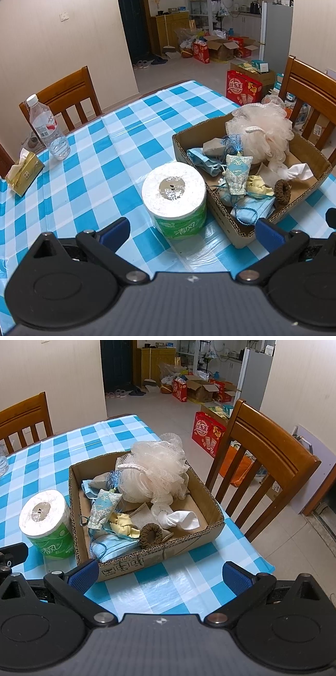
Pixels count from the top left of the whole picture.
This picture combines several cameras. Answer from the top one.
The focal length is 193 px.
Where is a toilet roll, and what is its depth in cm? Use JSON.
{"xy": [174, 196], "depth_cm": 28.1}
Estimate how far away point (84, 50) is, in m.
1.42
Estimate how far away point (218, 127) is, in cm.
44.7
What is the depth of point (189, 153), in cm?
41.1
